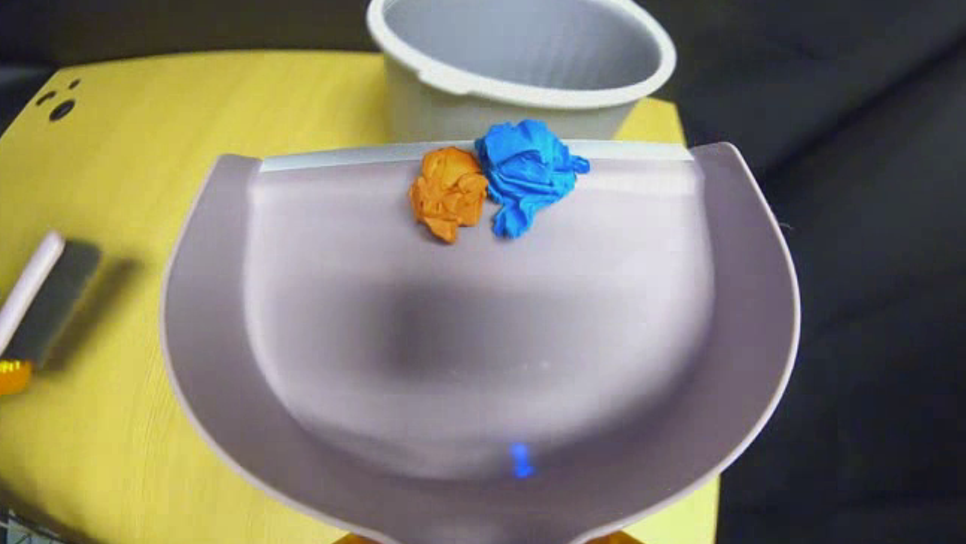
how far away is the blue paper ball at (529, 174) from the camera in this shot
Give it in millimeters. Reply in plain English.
The blue paper ball at (529, 174) appears at a camera distance of 173 millimeters.

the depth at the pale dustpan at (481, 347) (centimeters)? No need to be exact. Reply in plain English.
In camera coordinates, the pale dustpan at (481, 347) has a depth of 18 centimeters.

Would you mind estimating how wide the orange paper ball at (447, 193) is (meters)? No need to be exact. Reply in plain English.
The true width of the orange paper ball at (447, 193) is 0.03 meters.

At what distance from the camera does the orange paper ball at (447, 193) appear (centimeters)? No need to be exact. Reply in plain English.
The orange paper ball at (447, 193) sits 18 centimeters from the camera.

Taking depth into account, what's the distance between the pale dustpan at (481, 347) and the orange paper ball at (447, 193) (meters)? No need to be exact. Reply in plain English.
In the real scene, the pale dustpan at (481, 347) and the orange paper ball at (447, 193) are separated by 0.07 meters, point to point.

